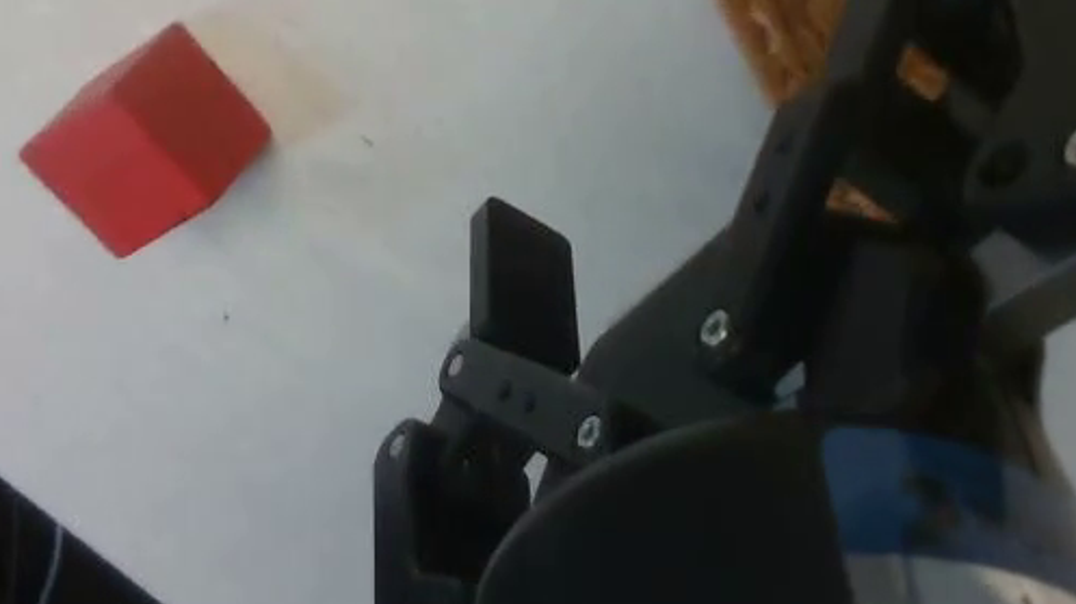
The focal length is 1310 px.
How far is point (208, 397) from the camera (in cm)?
55.0
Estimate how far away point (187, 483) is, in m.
0.587
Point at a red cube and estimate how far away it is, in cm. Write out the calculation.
Location: (159, 133)
Edges: (77, 214), (222, 74)
Size in the image = sqrt((222 - 77)^2 + (214 - 74)^2) = 202 px
True size ≈ 6.6 cm
Depth = focal length * true size / size in the image = 1310 * 6.6 / 202 = 42.8 cm
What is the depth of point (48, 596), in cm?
121.8
